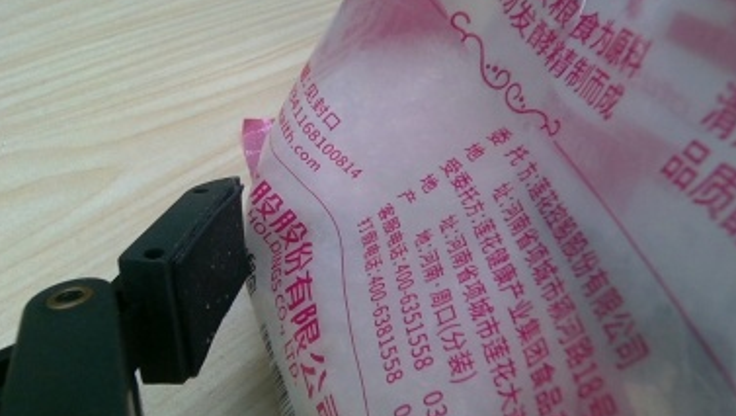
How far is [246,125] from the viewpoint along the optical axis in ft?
0.552

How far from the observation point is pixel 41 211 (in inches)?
5.35

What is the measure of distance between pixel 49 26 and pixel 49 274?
13.9 centimetres

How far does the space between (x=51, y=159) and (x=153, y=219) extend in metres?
0.048

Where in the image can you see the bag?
[492,229]

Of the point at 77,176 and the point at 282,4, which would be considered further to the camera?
the point at 282,4

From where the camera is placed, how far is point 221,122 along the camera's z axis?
0.174 metres

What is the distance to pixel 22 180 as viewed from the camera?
0.142 metres

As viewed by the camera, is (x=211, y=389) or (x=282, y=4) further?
(x=282, y=4)

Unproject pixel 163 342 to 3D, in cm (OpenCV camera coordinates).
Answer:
(-3.6, 2.3, 7.2)

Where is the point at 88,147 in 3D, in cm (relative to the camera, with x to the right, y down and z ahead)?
(-10.4, -2.3, 15.5)

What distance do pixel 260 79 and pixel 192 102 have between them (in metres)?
0.033

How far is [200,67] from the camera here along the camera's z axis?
193mm

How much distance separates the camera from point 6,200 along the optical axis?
13.7 cm

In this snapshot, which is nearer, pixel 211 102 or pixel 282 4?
pixel 211 102

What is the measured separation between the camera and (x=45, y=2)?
0.678 ft

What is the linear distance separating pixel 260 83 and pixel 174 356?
5.76 inches

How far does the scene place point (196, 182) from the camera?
0.500 ft
